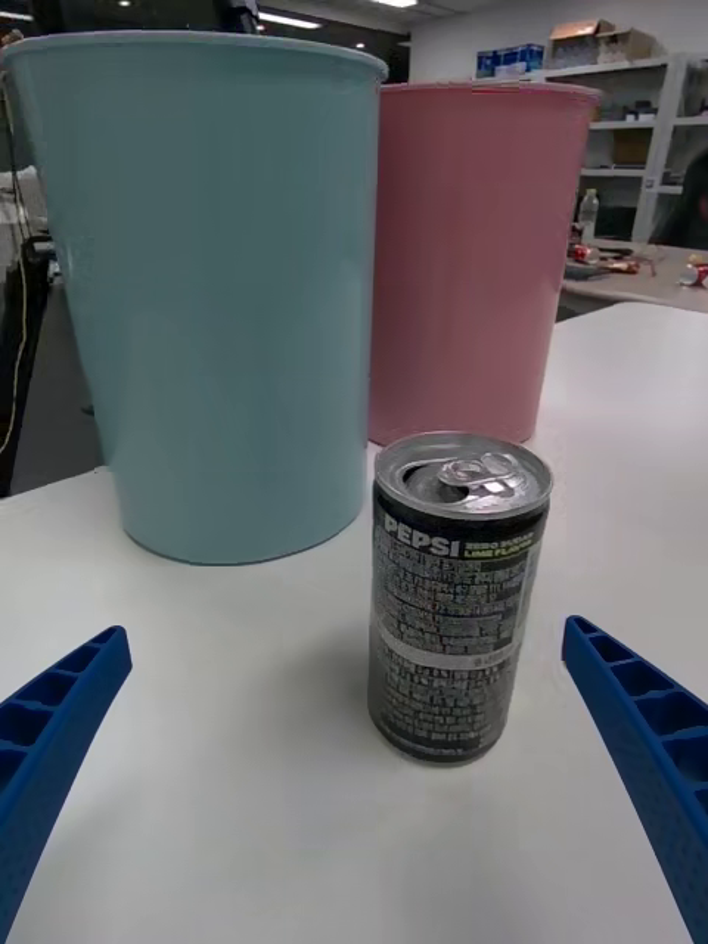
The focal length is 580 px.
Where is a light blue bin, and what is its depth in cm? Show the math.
Position in the image: (207, 280)
Endpoints: (168, 558), (196, 31)
Size in the image = √((196 − 168)² + (558 − 31)²) = 528 px
Real size ≈ 22.7 cm
Distance = focal length × real size ÷ size in the image = 580 × 22.7 ÷ 528 = 24.9 cm
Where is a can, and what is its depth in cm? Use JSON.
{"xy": [459, 593], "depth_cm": 16.2}
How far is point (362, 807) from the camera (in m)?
0.183
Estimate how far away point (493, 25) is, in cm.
658.1
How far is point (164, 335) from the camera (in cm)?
24.0
